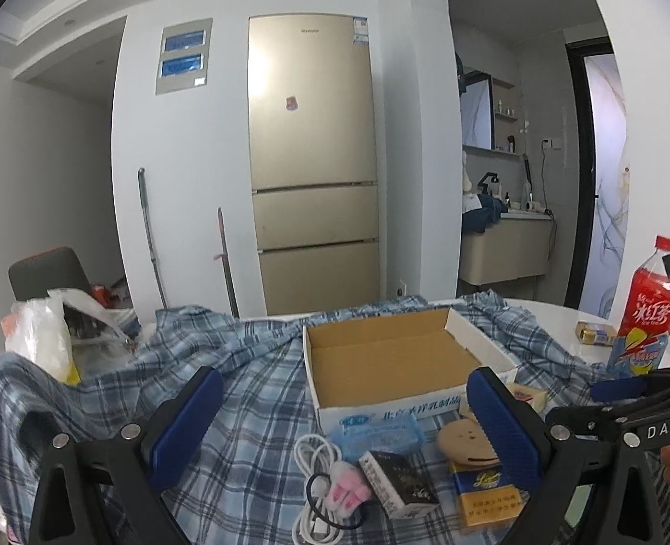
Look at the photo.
The distance between the camera and point x=588, y=334 comes out to 36.0 cm.
The distance between the camera and point x=263, y=74 comes out to 97.6 cm.
The distance between the camera and point x=539, y=165 comes out to 173.7 cm.
The distance between the camera and point x=373, y=175 comes out to 119.4 cm.
The distance between the camera and point x=330, y=510 comes out to 16.6 cm.
